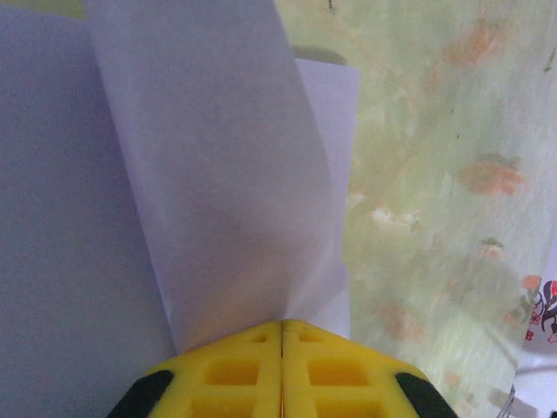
Depth of point [36, 225] from the viewer?
Answer:
Roughly 2.0 inches.
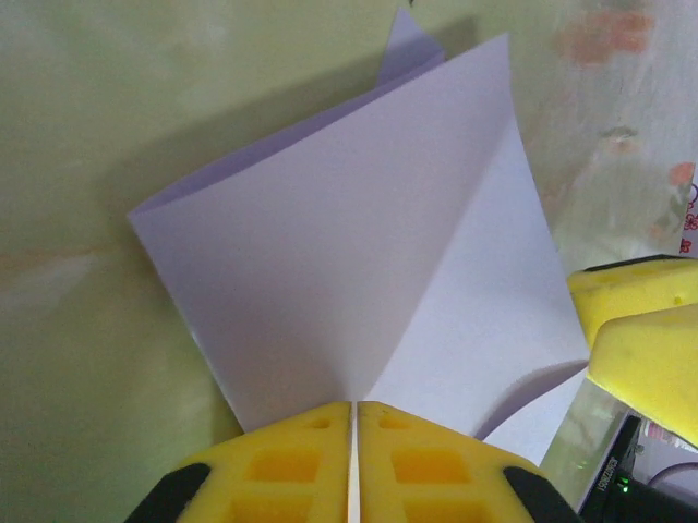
Depth of point [408, 100] from the viewer?
Answer:
Roughly 3.5 inches.
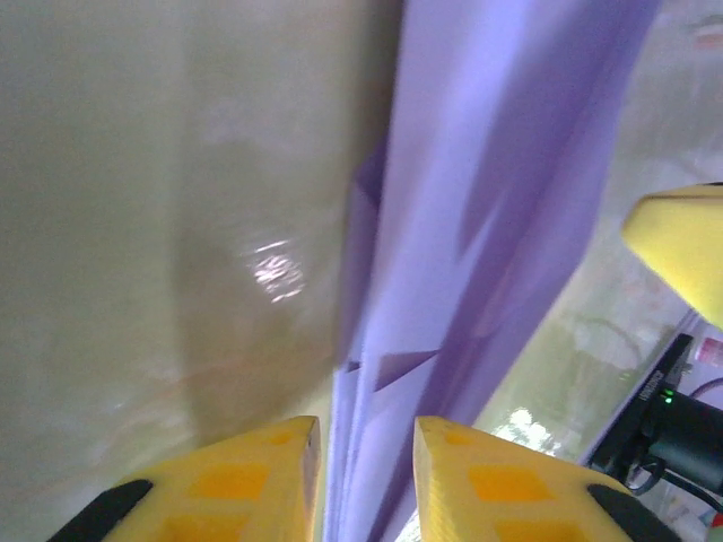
Depth of point [66, 513] from the viewer?
Answer:
Roughly 2.6 inches.
